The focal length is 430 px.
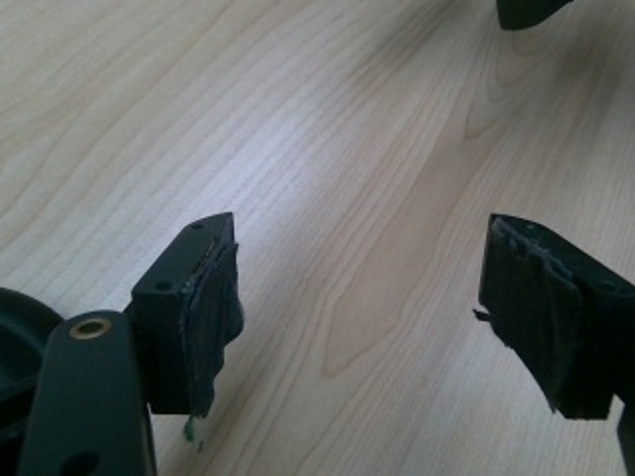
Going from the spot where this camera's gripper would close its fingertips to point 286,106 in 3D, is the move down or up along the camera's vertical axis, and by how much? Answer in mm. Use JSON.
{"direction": "up", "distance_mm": 58}

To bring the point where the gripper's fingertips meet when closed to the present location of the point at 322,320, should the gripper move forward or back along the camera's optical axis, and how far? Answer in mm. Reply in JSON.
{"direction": "forward", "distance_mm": 40}

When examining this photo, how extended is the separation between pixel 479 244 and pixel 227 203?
10.4 centimetres

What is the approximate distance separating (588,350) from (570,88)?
0.706 ft

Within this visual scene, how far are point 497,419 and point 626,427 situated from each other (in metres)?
0.09

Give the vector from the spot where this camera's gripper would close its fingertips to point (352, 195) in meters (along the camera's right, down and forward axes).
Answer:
(0.004, -0.019, 0.063)

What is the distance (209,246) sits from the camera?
8.6 centimetres

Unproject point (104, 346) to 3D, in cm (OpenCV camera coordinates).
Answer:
(-3.2, 1.6, 6.5)

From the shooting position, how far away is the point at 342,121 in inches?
7.39

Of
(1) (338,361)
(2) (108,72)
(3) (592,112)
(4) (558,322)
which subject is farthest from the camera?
(3) (592,112)

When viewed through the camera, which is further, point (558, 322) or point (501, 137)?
point (501, 137)

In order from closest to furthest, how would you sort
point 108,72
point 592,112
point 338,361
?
point 338,361
point 108,72
point 592,112

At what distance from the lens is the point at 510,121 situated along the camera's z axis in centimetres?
21.4

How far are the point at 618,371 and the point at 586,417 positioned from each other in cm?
1.0

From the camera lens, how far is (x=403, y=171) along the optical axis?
185 mm

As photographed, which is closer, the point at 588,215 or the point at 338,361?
the point at 338,361

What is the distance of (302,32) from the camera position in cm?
20.3

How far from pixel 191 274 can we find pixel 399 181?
0.12m

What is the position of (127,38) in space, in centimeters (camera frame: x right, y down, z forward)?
(-7.9, -8.3, 17.8)

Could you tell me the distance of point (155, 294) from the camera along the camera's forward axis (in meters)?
0.07

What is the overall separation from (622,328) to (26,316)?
134 millimetres

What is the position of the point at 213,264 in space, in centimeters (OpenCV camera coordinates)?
(-2.0, 0.5, 8.4)

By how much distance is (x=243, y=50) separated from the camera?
19.0 cm

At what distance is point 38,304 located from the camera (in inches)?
4.68

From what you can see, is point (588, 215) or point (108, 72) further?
point (588, 215)

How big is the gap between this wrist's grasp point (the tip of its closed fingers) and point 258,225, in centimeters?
5.8

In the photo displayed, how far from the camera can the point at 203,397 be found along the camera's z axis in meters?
0.08
